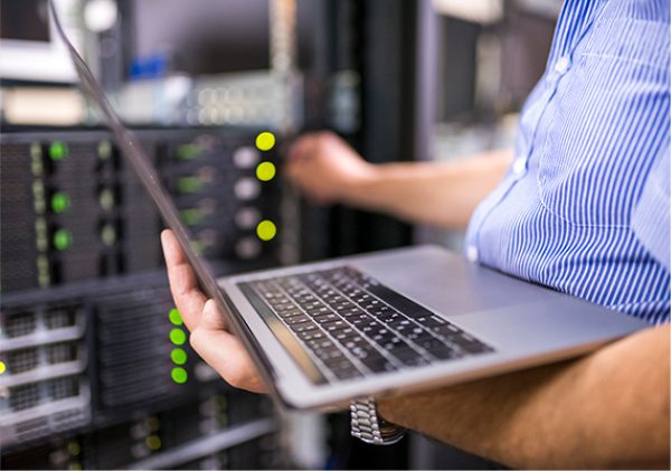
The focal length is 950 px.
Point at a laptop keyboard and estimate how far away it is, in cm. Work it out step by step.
Location: (361, 322)
Edges: (247, 284), (491, 349)
Span in the image = √((491 − 247)² + (349 − 284)²) = 253 px
Actual span ≈ 20.0 cm
Distance from the camera = focal length × actual span / span in the image = 950 × 20.0 / 253 = 75.1 cm
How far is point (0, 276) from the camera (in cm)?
110.1
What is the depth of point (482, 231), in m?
0.906
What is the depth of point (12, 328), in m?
1.130
